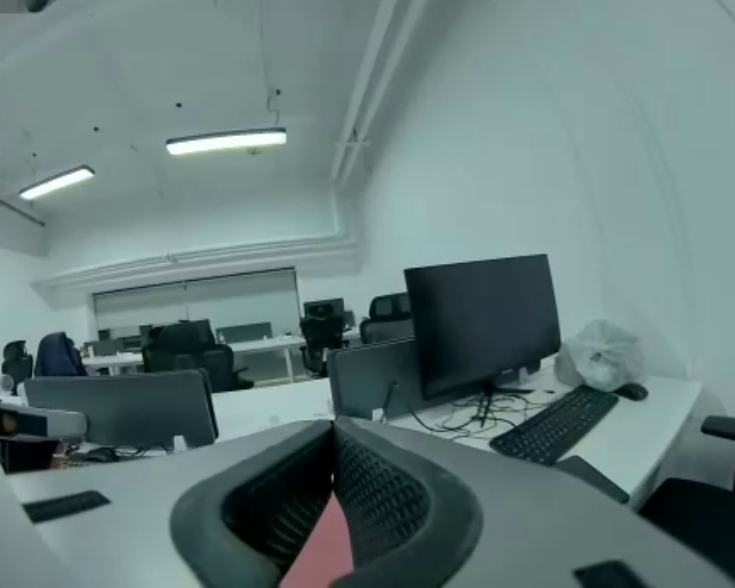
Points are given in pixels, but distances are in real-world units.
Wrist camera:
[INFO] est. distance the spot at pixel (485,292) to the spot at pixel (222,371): 1.32 m
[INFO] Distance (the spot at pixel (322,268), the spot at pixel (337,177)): 1.33 m
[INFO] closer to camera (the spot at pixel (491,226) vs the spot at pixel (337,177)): The spot at pixel (491,226)
